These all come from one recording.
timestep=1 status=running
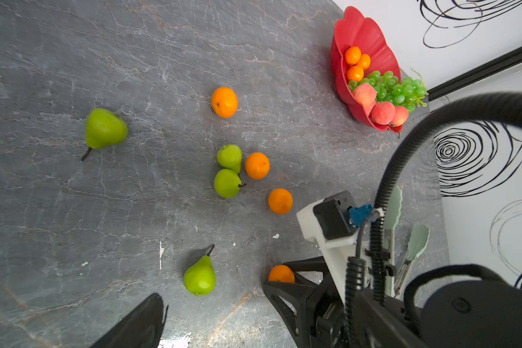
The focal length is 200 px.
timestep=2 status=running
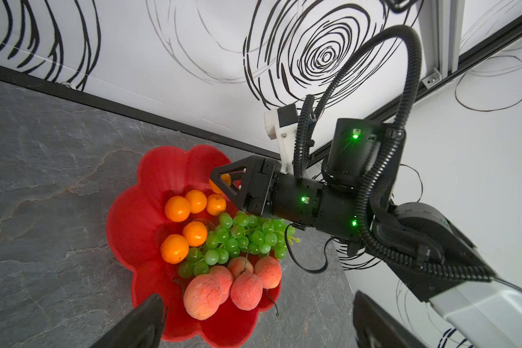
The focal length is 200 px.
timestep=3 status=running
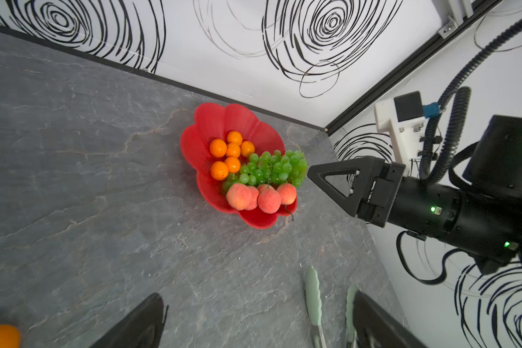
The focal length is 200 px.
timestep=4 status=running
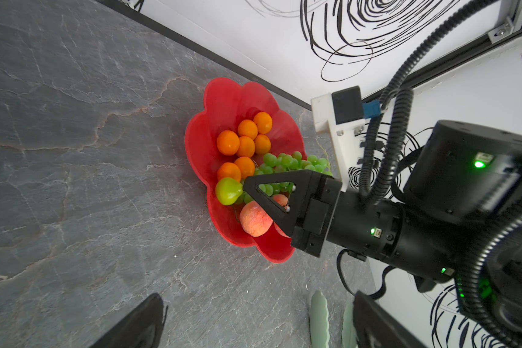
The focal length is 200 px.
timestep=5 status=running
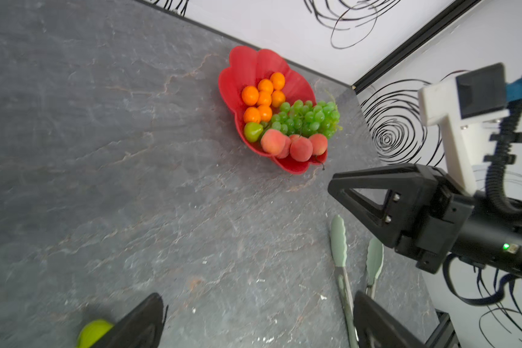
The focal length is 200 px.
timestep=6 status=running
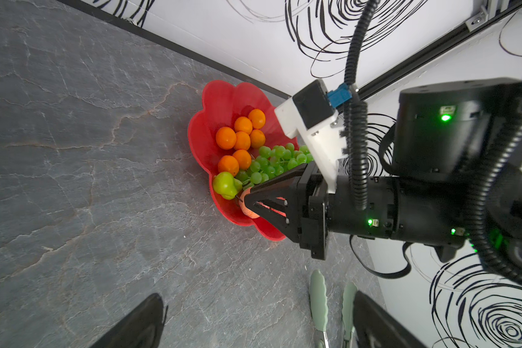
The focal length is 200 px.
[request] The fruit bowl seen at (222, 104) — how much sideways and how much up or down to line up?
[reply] Translate 55 millimeters left and 49 millimeters up.
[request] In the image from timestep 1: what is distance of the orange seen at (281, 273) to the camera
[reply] It's about 252 millimeters away.
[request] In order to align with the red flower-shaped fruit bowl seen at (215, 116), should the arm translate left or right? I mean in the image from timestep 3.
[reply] Left, that's it.
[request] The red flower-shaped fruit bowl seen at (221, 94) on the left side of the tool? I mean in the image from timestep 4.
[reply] Yep.
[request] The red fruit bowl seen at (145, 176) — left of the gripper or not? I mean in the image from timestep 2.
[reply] Yep.
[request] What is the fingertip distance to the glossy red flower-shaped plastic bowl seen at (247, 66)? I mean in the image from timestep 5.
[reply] It's 398 millimeters.
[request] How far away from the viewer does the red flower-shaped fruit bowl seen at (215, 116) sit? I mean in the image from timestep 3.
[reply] It's about 403 millimeters away.
